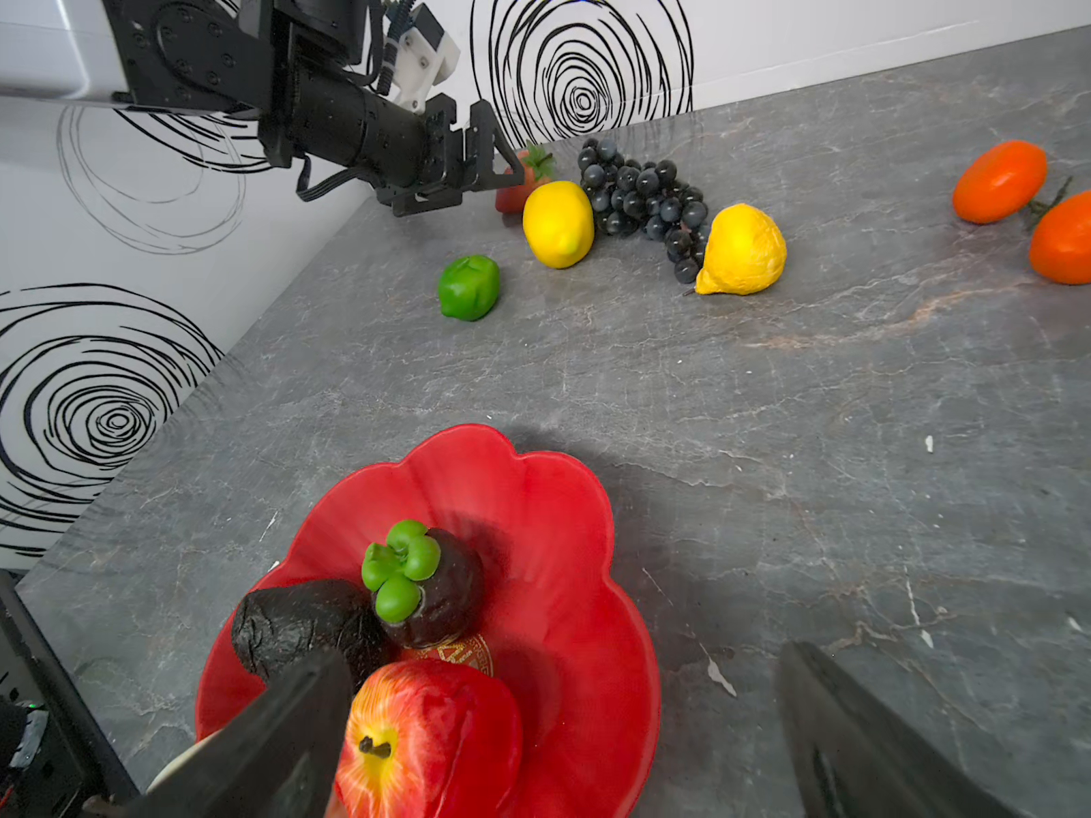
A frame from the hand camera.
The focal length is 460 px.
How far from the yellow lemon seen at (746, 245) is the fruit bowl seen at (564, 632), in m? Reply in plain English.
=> A straight line from the fruit bowl seen at (564, 632) to the yellow lemon seen at (746, 245) would be 0.244 metres long.
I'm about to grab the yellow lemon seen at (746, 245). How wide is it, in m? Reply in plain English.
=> The breadth of the yellow lemon seen at (746, 245) is about 0.051 metres.
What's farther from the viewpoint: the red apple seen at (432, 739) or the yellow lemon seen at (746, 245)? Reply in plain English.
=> Of the pair the red apple seen at (432, 739) and the yellow lemon seen at (746, 245), the one farther out is the yellow lemon.
